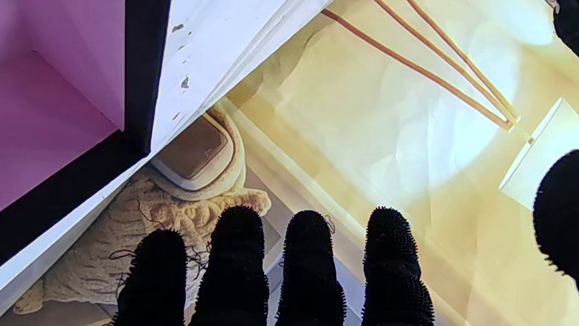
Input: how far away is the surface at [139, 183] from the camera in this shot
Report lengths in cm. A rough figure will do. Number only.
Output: 53
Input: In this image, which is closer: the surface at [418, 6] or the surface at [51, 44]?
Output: surface at [51, 44]
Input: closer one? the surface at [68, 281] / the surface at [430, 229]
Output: surface at [68, 281]
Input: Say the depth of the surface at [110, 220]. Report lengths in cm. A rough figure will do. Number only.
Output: 51
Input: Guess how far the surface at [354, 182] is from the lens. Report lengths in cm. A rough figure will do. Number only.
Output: 57
